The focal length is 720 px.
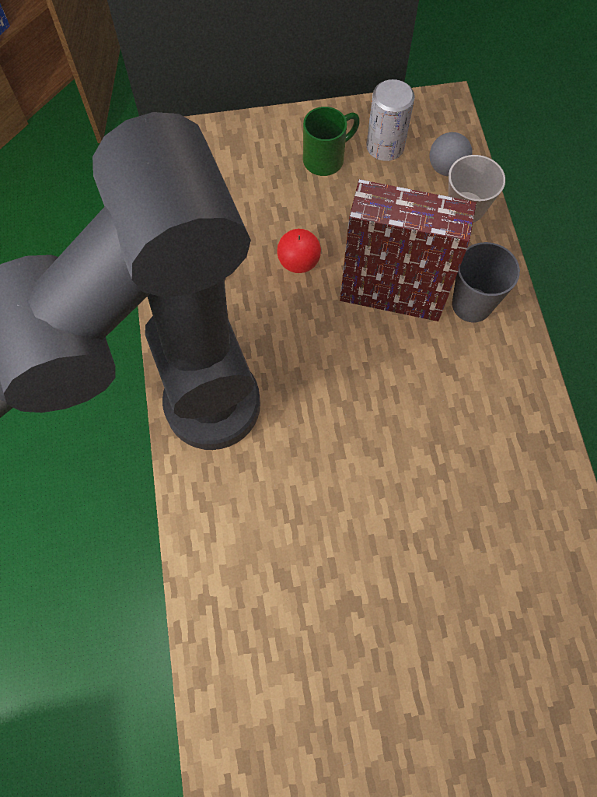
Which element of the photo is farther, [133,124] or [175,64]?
[175,64]

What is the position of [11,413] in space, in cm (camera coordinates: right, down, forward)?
(-71.4, 3.8, 179.8)

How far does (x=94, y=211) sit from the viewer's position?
2.022 metres

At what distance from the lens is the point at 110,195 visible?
610 mm

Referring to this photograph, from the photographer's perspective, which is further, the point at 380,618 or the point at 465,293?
the point at 465,293

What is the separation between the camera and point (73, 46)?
1825 mm

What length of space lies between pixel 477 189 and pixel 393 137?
0.164 metres

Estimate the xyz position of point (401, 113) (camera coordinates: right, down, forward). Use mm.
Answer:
(162, -447, 1135)

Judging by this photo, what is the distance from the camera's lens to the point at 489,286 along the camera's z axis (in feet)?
3.686

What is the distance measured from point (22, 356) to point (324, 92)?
133.3 cm

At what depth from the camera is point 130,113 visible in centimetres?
215.1

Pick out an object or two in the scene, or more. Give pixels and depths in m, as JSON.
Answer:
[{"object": "ball", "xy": [448, 151], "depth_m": 1.170}, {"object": "box", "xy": [404, 249], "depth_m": 0.972}]

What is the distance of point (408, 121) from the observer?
1.171 meters

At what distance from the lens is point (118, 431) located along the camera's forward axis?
1.782m

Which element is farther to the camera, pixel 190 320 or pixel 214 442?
pixel 214 442

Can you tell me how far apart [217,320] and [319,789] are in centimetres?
58.6

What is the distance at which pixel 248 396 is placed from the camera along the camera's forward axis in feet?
3.419

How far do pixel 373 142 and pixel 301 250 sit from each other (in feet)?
0.844
